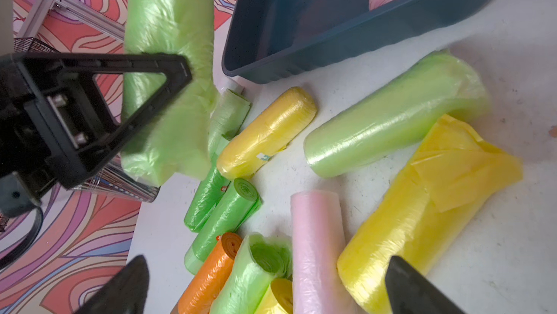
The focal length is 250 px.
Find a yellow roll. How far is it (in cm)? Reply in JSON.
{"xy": [456, 169], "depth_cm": 16.3}
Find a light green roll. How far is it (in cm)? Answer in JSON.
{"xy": [169, 23], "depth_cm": 15.7}
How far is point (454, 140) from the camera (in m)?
0.170
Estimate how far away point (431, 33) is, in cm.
24.9
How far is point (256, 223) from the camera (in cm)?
34.8
